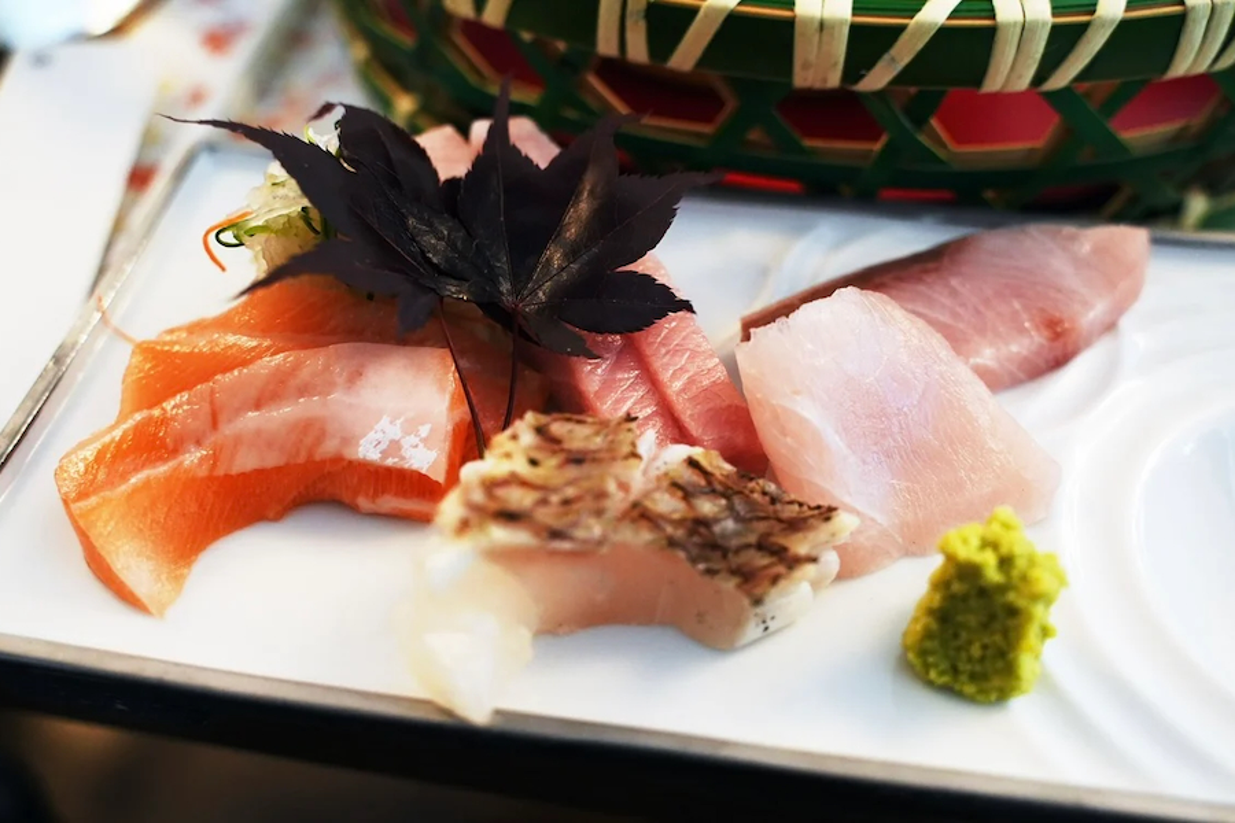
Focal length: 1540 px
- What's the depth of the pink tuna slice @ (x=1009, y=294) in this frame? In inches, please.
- 10.3 in.
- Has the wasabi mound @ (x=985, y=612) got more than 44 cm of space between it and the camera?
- No.
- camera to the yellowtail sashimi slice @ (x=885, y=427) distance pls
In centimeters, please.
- 23.7 cm.
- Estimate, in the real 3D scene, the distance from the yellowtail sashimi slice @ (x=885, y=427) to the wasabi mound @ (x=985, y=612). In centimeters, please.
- 3.8 cm.
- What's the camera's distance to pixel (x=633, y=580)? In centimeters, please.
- 22.0 cm.
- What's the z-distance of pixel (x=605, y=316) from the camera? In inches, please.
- 9.4 in.
